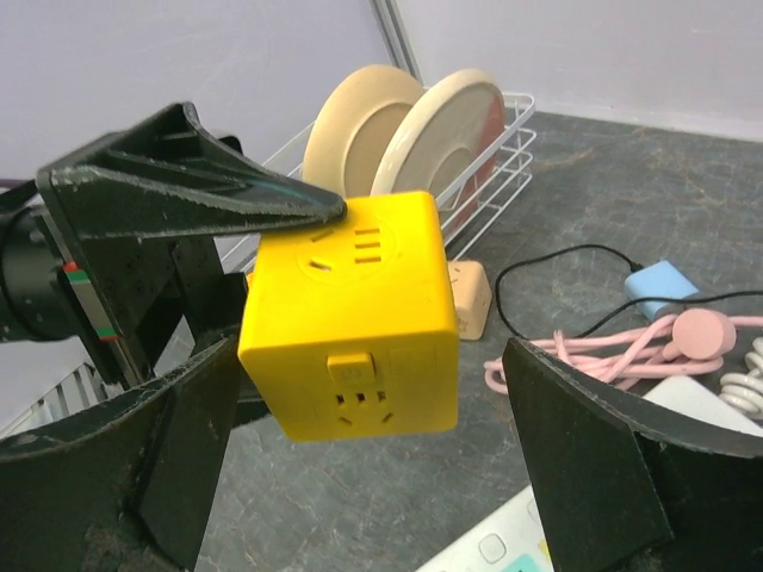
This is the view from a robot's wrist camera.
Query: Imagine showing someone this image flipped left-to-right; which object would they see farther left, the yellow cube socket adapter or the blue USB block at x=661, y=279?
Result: The blue USB block
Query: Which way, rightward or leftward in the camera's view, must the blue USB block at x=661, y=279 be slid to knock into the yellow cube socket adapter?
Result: Leftward
